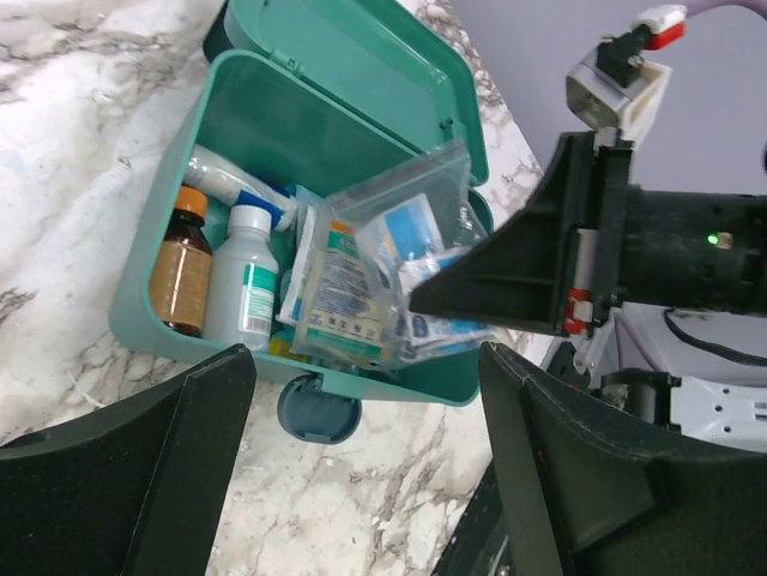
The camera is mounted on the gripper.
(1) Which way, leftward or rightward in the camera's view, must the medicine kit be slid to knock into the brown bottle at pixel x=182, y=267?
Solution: Leftward.
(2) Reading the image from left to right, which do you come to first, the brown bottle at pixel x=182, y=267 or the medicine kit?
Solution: The brown bottle.
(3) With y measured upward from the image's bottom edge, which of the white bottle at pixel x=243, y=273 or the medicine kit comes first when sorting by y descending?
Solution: The medicine kit.
